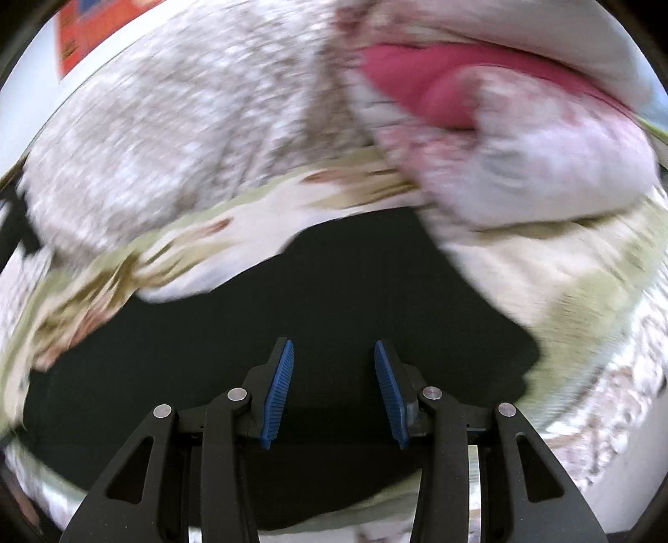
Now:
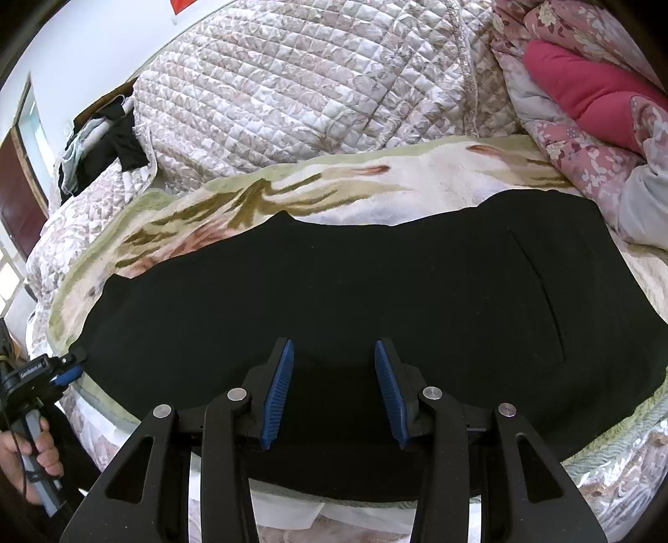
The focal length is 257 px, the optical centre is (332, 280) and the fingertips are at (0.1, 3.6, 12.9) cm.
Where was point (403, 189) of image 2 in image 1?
[237, 243]
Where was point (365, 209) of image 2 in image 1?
[198, 275]
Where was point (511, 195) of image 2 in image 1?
[323, 228]
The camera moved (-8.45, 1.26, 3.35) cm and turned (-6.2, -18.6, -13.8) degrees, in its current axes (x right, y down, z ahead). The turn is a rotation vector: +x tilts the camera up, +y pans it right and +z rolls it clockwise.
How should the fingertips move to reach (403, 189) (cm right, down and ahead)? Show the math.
In image 1: (237, 243)
Lens distortion: too large to triangulate
Depth by eye ≈ 27.1 cm
Right of the camera ≈ 8.1 cm
Down from the camera ≈ -10.2 cm
Offset = (right, down, depth) - fingertips = (8.1, -10.2, 27.1) - (0.1, 3.6, 12.9) = (8.0, -13.8, 14.2) cm
Between the fingers? no
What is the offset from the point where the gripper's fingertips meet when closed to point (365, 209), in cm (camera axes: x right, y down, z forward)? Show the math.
In image 1: (198, 275)
Lens distortion: too large to triangulate
Depth by eye ≈ 26.1 cm
Right of the camera ≈ 3.5 cm
Down from the camera ≈ -7.4 cm
Offset = (right, down, depth) - fingertips = (3.5, -7.4, 26.1) - (0.1, 3.6, 12.9) = (3.4, -11.0, 13.2) cm
Between the fingers? no
